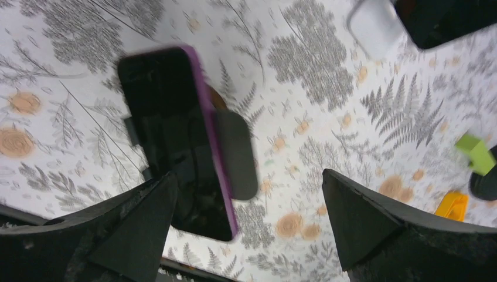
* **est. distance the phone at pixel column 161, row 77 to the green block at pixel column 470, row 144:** 18.1 inches
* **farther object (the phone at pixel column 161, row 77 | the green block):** The green block
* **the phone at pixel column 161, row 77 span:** 5.5 inches
